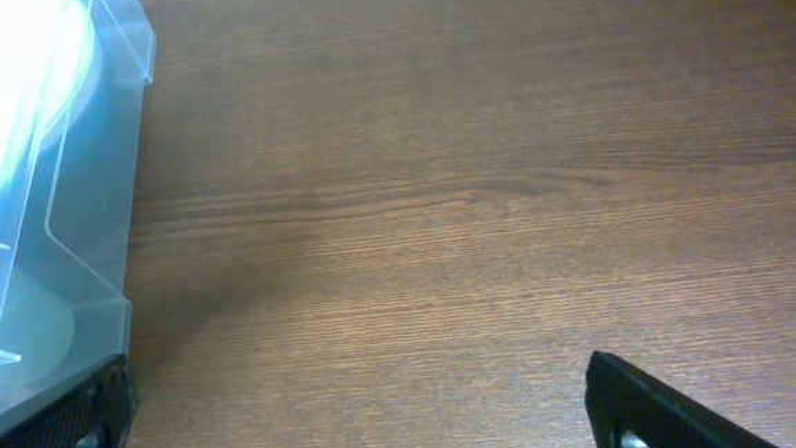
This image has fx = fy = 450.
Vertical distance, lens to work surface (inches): 11.5
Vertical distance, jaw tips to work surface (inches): 7.6
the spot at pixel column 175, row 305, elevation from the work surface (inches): 0.0
